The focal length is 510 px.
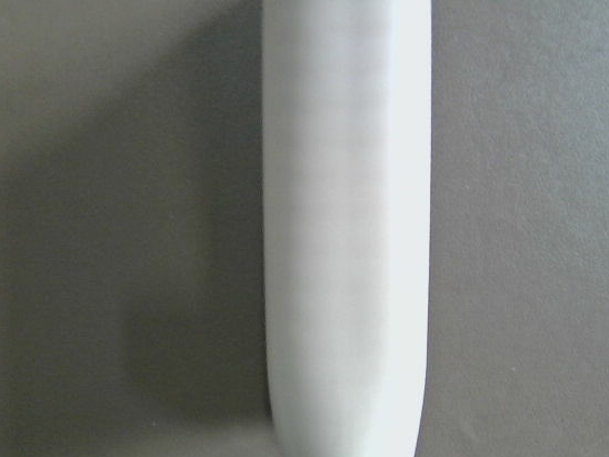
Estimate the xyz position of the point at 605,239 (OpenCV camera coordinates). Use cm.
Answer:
(10.4, 0.4, 18.0)

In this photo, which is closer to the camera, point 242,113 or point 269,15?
point 269,15

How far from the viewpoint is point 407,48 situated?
0.12 metres

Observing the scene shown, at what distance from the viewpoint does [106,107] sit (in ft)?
0.60

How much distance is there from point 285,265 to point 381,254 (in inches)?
0.87

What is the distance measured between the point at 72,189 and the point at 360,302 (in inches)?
4.83

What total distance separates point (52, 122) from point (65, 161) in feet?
0.05

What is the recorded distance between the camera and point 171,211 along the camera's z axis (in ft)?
0.60

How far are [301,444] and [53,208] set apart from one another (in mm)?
126

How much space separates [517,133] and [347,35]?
0.298 ft

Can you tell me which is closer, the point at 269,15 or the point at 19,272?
the point at 269,15

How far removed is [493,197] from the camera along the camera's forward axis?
181 millimetres

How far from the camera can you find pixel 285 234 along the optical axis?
119 millimetres

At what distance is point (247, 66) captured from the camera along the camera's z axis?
181mm

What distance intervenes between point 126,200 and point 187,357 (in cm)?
6.0

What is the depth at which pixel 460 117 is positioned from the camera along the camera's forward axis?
180 mm

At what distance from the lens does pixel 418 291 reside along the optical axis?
0.12m

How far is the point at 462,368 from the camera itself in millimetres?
182

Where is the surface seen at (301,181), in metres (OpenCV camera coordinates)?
(-0.001, -0.011, 0.117)

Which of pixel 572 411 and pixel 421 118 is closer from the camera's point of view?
pixel 421 118

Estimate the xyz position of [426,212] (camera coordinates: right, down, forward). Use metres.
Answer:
(0.030, -0.004, 0.129)
